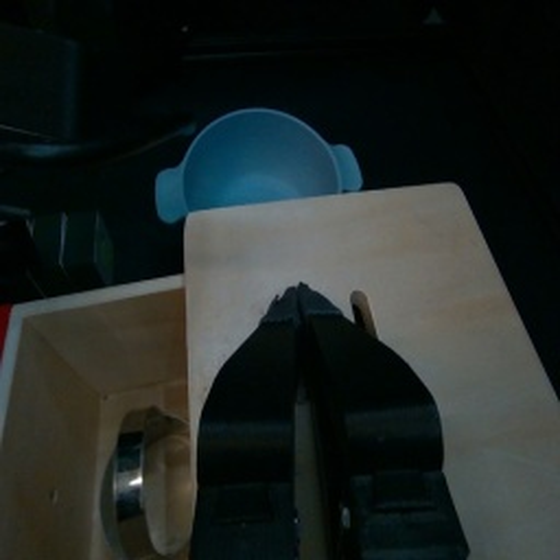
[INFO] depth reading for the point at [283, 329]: 11 cm
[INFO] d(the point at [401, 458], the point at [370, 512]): 1 cm
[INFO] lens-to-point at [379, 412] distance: 7 cm
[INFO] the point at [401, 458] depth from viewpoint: 7 cm
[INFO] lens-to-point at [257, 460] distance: 7 cm
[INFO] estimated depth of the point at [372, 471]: 7 cm
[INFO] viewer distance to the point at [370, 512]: 7 cm
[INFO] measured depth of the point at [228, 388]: 8 cm
